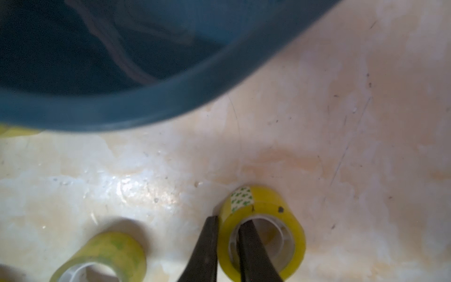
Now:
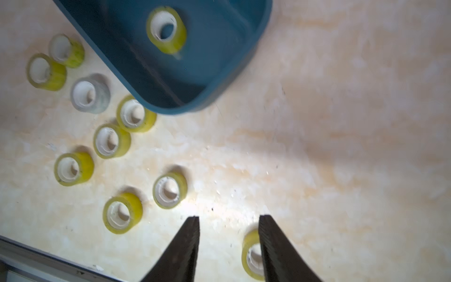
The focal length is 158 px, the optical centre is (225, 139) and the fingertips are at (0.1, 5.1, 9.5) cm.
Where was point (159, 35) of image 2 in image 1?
out of view
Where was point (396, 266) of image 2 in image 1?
out of view
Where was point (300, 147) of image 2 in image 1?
[379, 195]
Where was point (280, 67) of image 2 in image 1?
[371, 28]
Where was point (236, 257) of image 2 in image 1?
out of view
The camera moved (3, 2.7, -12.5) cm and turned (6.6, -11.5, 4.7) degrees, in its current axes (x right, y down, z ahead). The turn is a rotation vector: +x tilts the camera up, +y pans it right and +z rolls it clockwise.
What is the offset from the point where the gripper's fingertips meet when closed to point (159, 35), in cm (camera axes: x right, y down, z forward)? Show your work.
Match in image 1: out of view, so can't triangulate
Depth by eye ≈ 22.2 cm
Right of the camera ≈ -9.2 cm
Down from the camera ≈ -13.6 cm
Offset = (right, down, depth) − fingertips = (-9.2, -13.6, 22.2) − (0.1, 5.1, 9.5) = (-9.3, -18.7, 12.7) cm
Would closing now pinch that exact spot? no
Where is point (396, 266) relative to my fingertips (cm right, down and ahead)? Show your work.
Match in image 1: out of view, so can't triangulate
Depth by eye ≈ 18.8 cm
Right of the camera ≈ 20.5 cm
Down from the camera ≈ 14.1 cm
Offset = (right, down, depth) − fingertips = (20.5, 14.1, 18.8) − (0.1, 5.1, 9.5) = (20.4, 9.0, 9.3) cm
Would closing now pinch that exact spot? no
